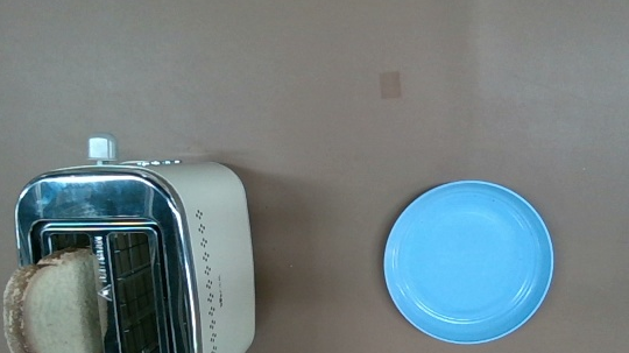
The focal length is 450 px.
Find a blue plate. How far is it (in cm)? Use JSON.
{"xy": [470, 255], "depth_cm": 54.5}
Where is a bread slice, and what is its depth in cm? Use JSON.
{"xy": [54, 308], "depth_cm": 36.7}
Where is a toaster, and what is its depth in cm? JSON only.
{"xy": [162, 223], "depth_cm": 37.7}
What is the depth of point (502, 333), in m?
0.54
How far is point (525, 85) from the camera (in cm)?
51.9
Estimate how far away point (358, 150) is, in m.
0.54
